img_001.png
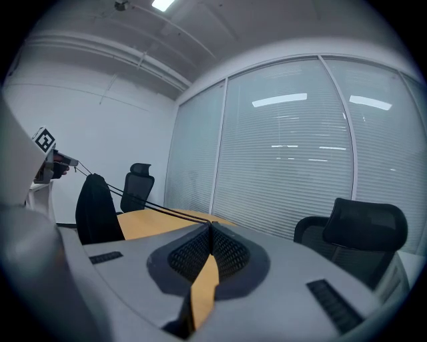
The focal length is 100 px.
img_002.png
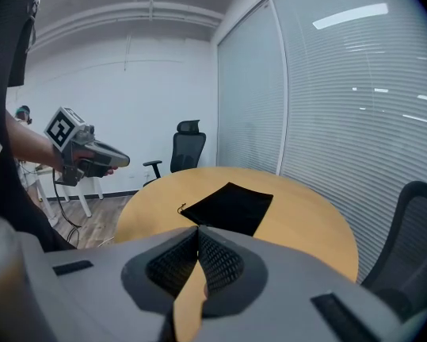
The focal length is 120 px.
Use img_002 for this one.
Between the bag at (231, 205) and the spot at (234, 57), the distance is 153.3 cm.
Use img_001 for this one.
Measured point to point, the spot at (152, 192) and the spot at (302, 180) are 193.1 cm apart.
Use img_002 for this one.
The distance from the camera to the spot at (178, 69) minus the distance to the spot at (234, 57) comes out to 29.6 cm.
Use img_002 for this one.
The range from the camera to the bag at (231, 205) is 46.6 cm.
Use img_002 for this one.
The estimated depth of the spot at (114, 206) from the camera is 139.3 cm.
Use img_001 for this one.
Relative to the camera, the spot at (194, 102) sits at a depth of 135.1 cm.
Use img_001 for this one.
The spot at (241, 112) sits 84.4 cm from the camera.
